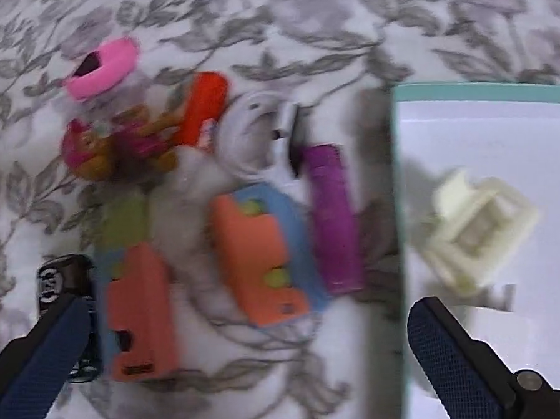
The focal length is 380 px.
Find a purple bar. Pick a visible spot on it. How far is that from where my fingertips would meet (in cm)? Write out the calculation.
Where the fingertips would meet: pixel (248, 290), depth ~ 12.9 cm
Purple bar: pixel (335, 220), depth ~ 18.4 cm
Forward = object depth - fingertip depth = 18.4 - 12.9 = 5.5 cm
Right of the fingertips ~ 4.3 cm
Down from the fingertips ~ -1.9 cm
Straight-line distance = sqrt(forward**2 + right**2 + down**2) = sqrt(5.5**2 + 4.3**2 + (-1.9)**2) = 7.2 cm
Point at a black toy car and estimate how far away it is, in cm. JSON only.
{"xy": [63, 282], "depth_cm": 18.1}
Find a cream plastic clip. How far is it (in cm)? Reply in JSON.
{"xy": [482, 232], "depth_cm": 14.4}
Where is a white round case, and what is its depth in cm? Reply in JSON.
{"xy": [251, 136], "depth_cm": 22.6}
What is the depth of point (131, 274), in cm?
18.1
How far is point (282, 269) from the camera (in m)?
0.169
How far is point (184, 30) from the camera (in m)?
0.284
